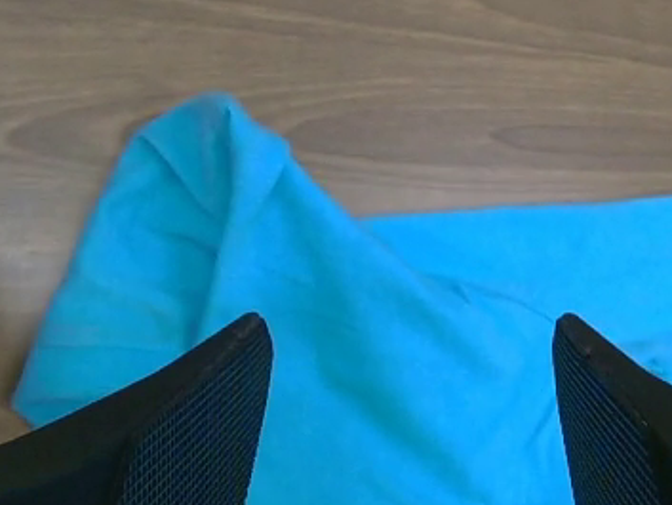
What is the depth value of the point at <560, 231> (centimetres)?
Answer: 32.7
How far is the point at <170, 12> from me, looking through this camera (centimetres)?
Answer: 28.5
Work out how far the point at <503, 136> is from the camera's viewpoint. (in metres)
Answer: 0.324
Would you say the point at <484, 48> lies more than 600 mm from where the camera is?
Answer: No
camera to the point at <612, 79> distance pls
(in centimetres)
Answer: 34.6
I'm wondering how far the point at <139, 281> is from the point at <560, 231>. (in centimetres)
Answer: 17.9
